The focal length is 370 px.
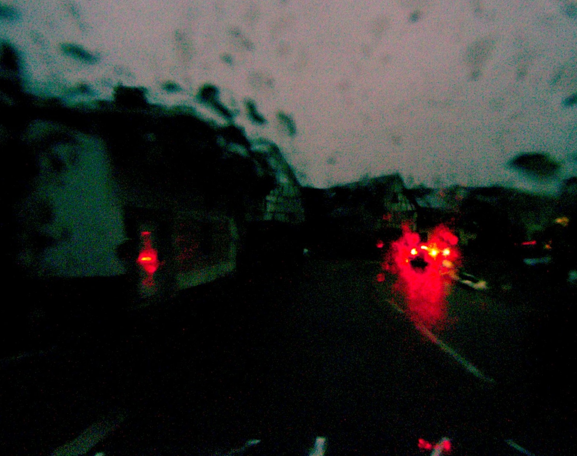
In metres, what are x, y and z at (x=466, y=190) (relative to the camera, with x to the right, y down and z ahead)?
(29.27, -6.12, 58.35)

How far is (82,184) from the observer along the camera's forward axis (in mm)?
8185

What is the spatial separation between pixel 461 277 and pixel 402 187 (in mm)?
24464

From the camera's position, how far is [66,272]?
8.05 metres

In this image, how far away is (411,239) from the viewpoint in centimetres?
3966

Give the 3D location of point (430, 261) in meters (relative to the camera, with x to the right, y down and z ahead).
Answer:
(10.00, 2.35, 24.86)

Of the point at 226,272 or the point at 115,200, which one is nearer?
the point at 115,200

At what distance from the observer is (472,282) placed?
14.3 meters

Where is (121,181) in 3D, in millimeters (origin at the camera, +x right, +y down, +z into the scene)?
(-3920, -1072, 9283)

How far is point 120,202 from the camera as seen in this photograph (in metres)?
8.98

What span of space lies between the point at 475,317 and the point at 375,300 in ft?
11.0

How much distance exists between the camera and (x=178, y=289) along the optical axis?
11305 mm

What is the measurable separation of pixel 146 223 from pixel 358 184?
36153 millimetres

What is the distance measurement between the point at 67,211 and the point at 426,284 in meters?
12.9

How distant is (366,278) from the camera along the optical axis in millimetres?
17540

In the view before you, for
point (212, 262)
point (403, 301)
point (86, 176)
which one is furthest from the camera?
point (212, 262)

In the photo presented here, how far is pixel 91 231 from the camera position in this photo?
26.9ft

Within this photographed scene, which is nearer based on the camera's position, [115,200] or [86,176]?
[86,176]

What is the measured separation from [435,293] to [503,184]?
59142 mm

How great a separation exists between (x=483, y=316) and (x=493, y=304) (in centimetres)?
189

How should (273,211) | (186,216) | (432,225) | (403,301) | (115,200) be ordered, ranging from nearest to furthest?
1. (115,200)
2. (403,301)
3. (186,216)
4. (273,211)
5. (432,225)

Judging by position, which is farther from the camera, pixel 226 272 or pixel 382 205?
pixel 382 205

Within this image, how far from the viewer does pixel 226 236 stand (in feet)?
51.5
